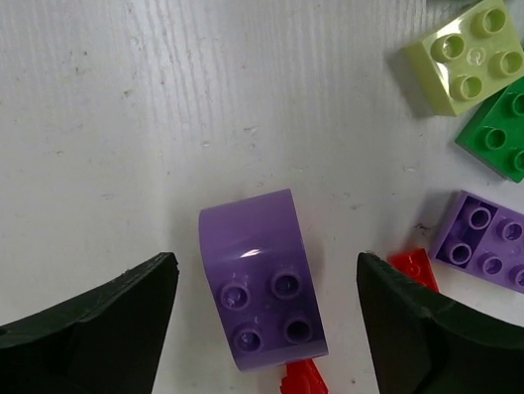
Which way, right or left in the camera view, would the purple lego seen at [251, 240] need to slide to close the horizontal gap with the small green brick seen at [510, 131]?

Right.

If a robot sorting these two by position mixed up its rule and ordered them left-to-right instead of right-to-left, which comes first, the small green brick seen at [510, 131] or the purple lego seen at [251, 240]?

The purple lego.

